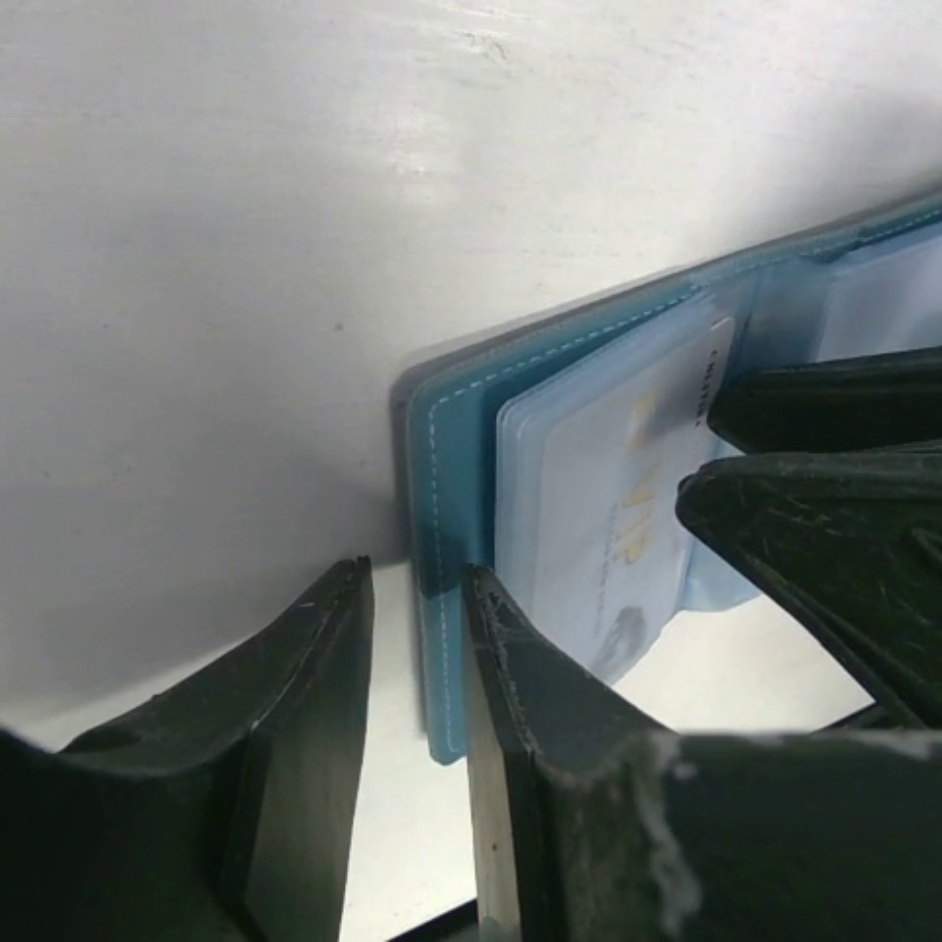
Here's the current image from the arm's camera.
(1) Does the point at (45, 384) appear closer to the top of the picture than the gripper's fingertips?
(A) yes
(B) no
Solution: A
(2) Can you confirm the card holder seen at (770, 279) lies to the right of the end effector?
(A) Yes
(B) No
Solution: A
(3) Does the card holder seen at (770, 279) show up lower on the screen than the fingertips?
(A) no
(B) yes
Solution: A
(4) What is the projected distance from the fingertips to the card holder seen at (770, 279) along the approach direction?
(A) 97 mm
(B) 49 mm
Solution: B
